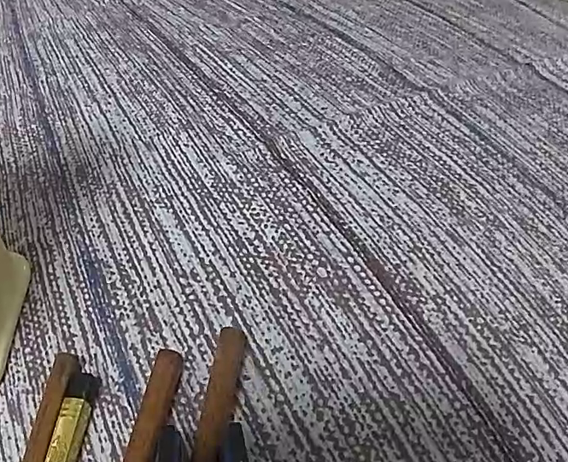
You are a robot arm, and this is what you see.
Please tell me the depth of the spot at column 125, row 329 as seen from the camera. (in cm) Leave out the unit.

15.0

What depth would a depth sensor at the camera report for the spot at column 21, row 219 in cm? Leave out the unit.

19.0

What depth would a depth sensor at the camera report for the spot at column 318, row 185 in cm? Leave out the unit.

19.2

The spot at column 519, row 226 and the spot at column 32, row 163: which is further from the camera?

spot at column 32, row 163

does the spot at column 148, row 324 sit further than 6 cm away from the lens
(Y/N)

Y

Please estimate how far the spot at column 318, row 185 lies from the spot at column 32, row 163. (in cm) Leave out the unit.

12.8

